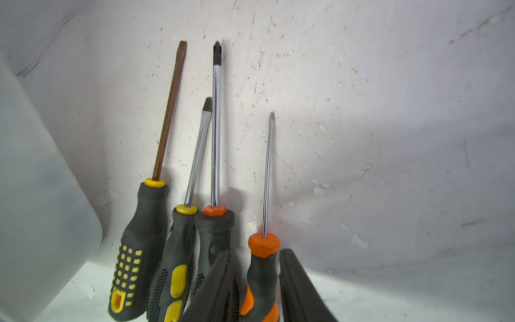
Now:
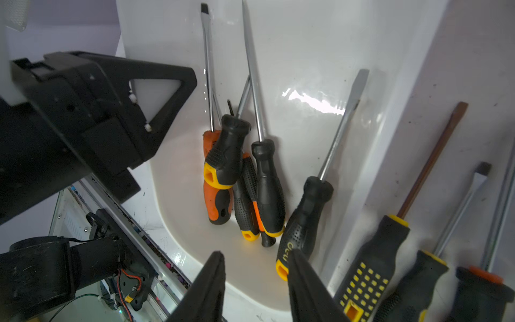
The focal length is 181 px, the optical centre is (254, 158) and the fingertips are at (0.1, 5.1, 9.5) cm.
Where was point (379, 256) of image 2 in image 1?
[130, 228]
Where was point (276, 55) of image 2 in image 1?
out of view
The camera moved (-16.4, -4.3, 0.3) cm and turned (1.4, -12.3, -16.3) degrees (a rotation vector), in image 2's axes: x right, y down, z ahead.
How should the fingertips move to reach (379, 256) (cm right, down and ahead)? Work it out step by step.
Match in image 1: (130, 228)
Lens distortion: small
With the camera's turn undone = (130, 228) rotated by (-1.4, 12.3, 16.3) degrees = (167, 196)
Parallax in x = 167 - 379 = -212 px
Pixels from centre = 167 - 254 = -87 px
Depth = (focal length * move right - pixels from centre * move ahead) / parallax = (181 * (-16.4) - (-87) * 0.3) / (-212) = (-2968.4 - (-26.1)) / (-212) = -2942.3 / (-212) = 13.9 cm
Right of the camera: about 9.7 cm
Down from the camera: about 7.1 cm
Offset = (right, down, depth) - fingertips = (9.7, 7.1, 13.9) - (0.1, 5.1, 9.5) = (9.6, 2.0, 4.4) cm
If I closed now, would that point be between the fingertips? no
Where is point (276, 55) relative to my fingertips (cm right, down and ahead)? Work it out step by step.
Match in image 1: out of view, so can't triangulate
Estimated depth: about 14.8 cm
Right of the camera: about 1.8 cm
Down from the camera: about -7.9 cm
Offset = (right, down, depth) - fingertips = (1.8, -7.9, 14.8) - (0.1, 5.1, 9.5) = (1.7, -13.0, 5.3) cm
If I closed now, would that point be between the fingertips? no
